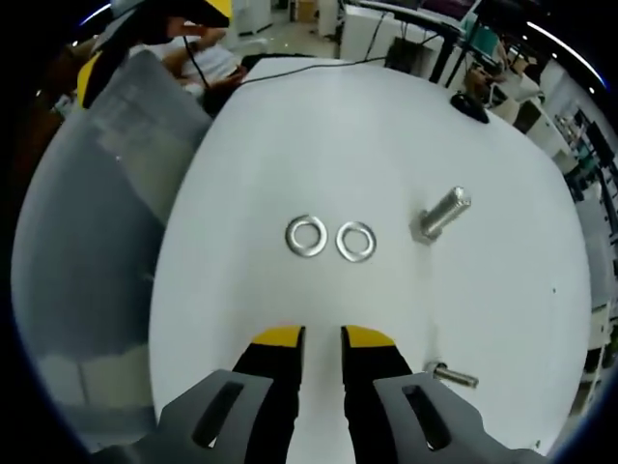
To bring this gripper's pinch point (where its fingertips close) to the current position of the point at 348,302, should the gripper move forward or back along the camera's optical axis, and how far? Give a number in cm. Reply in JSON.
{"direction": "forward", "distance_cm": 2.9}

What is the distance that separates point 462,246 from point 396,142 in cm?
14.5

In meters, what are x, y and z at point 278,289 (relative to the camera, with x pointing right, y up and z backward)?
(-0.029, -0.042, -0.156)

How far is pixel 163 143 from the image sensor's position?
0.613ft

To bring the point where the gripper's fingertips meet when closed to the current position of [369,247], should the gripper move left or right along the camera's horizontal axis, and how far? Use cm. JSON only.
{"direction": "right", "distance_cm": 4.2}

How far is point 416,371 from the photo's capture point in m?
0.133

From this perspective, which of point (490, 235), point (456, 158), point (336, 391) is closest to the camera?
point (336, 391)

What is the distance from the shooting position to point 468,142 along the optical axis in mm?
243

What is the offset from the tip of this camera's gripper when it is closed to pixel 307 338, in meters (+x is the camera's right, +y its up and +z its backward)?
(-0.010, -0.017, -0.018)

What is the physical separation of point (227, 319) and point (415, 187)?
0.222m

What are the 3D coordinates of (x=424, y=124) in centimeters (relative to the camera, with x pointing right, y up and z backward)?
(16.4, 16.9, -24.4)

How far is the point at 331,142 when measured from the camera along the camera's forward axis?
214 millimetres

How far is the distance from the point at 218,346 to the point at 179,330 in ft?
0.138

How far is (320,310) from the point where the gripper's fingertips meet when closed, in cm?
2.6

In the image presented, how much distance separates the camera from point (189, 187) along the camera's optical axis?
187 millimetres

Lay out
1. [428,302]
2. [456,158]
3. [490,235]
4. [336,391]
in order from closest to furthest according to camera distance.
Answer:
[336,391] → [428,302] → [490,235] → [456,158]

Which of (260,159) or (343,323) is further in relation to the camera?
(260,159)

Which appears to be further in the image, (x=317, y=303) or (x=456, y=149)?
(x=456, y=149)

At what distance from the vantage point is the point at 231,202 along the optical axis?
0.597 ft

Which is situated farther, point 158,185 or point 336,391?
point 158,185

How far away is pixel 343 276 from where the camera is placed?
0.162 m

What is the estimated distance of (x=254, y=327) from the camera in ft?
0.474

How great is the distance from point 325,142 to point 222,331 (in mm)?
214

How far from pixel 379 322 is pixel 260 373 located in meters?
0.113

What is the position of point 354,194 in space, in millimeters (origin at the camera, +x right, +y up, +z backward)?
(37, 39, -189)

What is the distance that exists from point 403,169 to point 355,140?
0.064 m

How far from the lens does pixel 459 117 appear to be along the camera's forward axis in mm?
271
